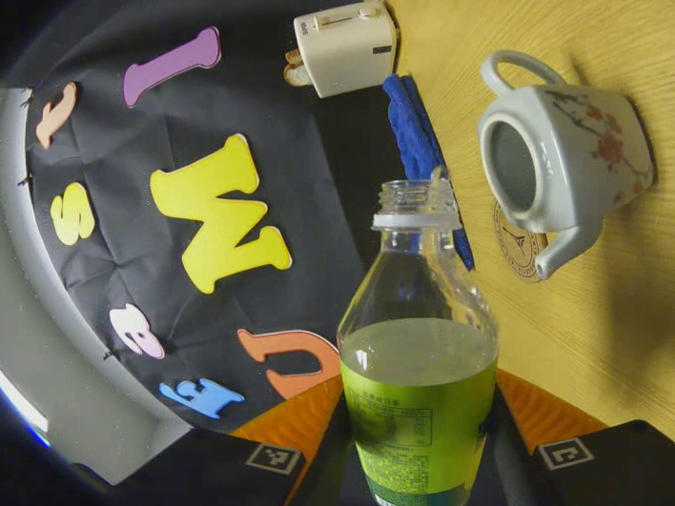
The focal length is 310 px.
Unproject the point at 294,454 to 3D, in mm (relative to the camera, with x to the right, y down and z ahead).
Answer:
(-17, 63, 68)

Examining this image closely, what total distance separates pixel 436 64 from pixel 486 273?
0.288 m

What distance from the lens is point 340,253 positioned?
617mm

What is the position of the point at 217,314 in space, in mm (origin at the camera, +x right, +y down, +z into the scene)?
(-311, 173, 721)

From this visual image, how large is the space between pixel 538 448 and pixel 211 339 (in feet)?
2.742

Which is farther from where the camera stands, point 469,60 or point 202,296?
point 202,296

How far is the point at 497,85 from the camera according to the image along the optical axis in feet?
0.307

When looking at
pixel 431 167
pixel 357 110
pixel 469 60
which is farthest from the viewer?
pixel 357 110

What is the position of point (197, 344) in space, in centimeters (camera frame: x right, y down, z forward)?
(-41.2, 28.5, 77.1)

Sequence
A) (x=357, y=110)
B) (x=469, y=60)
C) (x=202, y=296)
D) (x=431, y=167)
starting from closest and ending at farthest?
(x=469, y=60)
(x=431, y=167)
(x=357, y=110)
(x=202, y=296)

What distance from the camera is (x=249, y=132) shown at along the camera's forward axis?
22.65 inches

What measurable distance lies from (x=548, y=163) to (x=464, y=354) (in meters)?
0.078

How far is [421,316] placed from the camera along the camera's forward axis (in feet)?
0.300

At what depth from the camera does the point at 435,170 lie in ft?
1.160

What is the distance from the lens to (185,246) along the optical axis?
665mm

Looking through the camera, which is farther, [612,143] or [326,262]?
[326,262]

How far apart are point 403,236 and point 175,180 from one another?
26.91 inches

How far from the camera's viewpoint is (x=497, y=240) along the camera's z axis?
0.276 m

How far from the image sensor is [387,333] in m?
0.093

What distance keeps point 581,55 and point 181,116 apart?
0.725 meters

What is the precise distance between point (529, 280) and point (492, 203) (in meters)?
0.092

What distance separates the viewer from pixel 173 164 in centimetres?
60.8

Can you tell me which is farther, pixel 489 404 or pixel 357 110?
pixel 357 110
